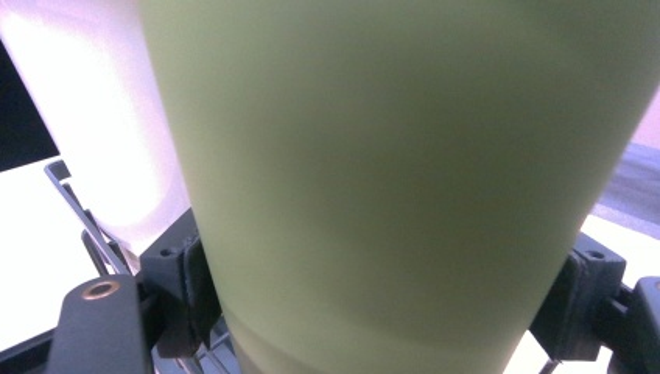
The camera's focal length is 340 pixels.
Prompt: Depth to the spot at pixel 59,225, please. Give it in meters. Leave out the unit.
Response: 0.28

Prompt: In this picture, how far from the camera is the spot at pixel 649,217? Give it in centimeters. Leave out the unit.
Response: 146

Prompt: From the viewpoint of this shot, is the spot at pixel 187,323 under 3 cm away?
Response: No.

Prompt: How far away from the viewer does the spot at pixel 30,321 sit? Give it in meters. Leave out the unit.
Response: 0.21

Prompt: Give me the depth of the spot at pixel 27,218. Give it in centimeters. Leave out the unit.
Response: 29

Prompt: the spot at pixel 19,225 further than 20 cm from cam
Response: Yes.

